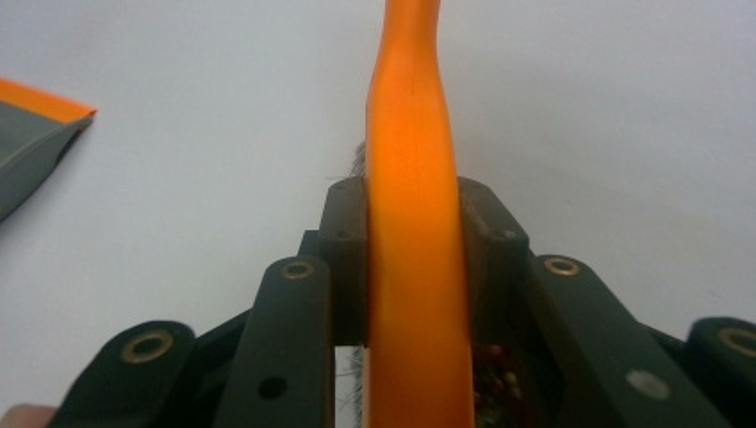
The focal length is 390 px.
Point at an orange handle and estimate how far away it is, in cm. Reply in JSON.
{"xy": [414, 268], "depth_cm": 8.0}
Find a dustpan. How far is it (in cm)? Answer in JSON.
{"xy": [34, 134], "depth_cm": 22.2}
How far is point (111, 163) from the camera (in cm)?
21.4
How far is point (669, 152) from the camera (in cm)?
14.2
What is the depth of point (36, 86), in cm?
25.4
